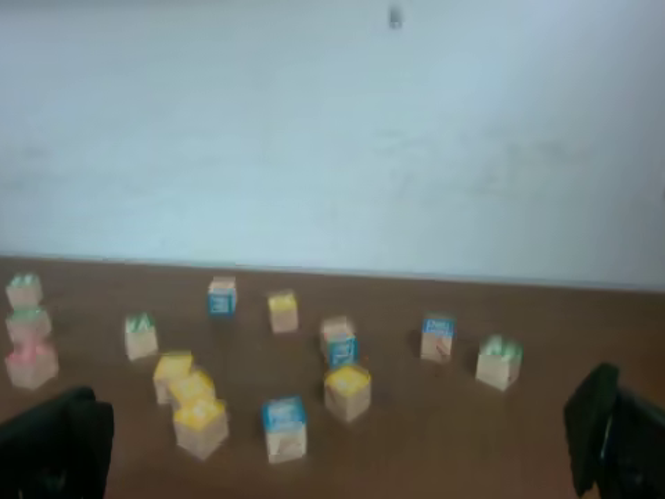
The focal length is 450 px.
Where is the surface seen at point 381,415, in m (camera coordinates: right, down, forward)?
(0.043, 0.145, 0.395)

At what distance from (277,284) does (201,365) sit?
0.193 m

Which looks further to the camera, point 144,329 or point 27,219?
point 27,219

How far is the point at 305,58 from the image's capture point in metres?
0.556

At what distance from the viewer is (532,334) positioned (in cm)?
51.1

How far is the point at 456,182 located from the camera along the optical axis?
1.936ft

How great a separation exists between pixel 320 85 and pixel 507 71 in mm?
223

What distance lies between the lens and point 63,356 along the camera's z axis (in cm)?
47.5

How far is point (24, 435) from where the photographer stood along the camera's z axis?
0.068 metres

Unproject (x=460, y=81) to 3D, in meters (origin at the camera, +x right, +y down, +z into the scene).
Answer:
(0.153, -0.202, 0.541)

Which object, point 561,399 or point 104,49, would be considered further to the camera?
point 104,49

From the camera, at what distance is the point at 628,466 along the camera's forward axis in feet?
0.261

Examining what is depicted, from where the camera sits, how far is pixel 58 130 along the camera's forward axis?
63.9cm

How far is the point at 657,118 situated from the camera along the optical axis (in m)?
0.527

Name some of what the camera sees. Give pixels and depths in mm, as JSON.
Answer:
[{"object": "white wall", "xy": [324, 125], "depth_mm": 584}]

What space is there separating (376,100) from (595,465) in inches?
20.79

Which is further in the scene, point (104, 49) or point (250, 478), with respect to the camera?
point (104, 49)

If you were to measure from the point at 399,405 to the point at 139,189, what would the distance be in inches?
19.15
